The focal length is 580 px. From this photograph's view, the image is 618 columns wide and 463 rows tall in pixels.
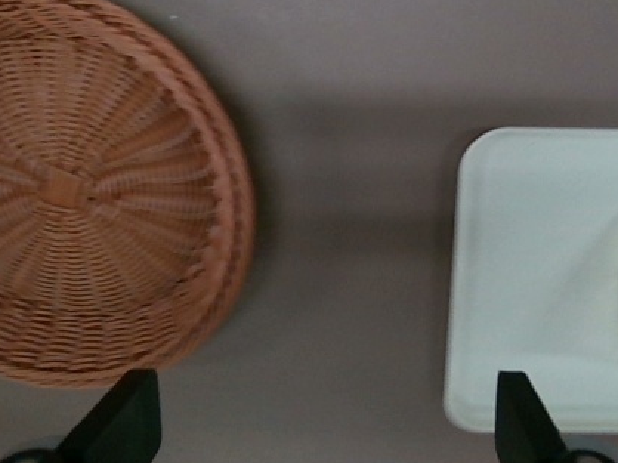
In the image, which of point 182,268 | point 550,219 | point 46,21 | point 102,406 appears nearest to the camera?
point 102,406

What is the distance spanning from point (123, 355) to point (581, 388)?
1.237 feet

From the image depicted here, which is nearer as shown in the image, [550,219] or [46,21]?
[46,21]

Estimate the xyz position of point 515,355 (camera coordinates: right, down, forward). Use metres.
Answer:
(0.174, 0.105, 0.475)

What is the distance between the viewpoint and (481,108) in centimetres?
40.6

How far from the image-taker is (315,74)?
411mm

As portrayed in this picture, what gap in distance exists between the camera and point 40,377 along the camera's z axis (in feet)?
1.517

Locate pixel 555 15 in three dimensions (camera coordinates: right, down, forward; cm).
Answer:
(17.3, -15.2, 37.7)

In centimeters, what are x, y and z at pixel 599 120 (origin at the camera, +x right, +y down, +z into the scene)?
(21.5, -8.2, 39.9)

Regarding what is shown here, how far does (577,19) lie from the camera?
0.376 metres

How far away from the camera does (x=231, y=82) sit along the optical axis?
0.419 m

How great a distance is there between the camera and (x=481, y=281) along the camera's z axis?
454 mm

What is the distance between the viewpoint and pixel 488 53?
15.44 inches

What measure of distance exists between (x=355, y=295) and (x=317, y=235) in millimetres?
60

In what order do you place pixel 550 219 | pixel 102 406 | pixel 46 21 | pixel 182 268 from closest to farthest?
pixel 102 406
pixel 46 21
pixel 550 219
pixel 182 268

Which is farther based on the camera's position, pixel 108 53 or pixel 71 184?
pixel 71 184

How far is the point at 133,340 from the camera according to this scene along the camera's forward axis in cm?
46.4

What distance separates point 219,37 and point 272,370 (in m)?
0.275

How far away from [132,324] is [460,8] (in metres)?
0.347

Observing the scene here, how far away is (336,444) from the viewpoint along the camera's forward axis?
52.5cm

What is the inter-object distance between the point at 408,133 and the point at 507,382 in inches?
11.98

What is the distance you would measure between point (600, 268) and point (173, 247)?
337mm
